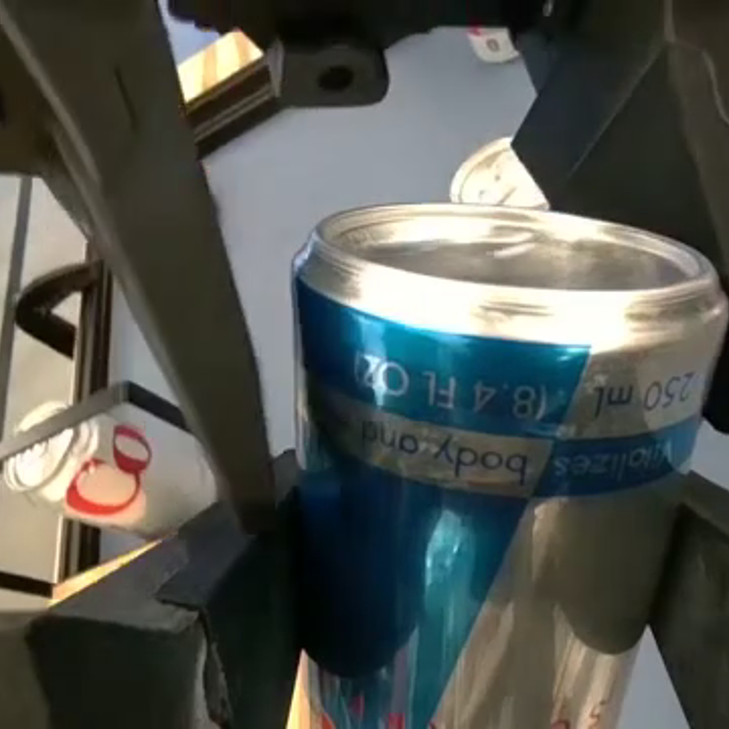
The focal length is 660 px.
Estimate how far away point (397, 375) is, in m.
0.071
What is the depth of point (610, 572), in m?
0.079
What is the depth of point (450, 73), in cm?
56.7
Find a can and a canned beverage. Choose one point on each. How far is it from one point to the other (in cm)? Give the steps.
Can: pixel (118, 472), depth ≈ 38.6 cm
Canned beverage: pixel (511, 331), depth ≈ 6.6 cm
Offset in the image plane ≈ 19.4 cm
Depth offset = 38.6 − 6.6 = 32.0 cm
Total distance = √(offset in the image plane² + depth offset²) = √(19.4² + 32.0²) = 37.4 cm
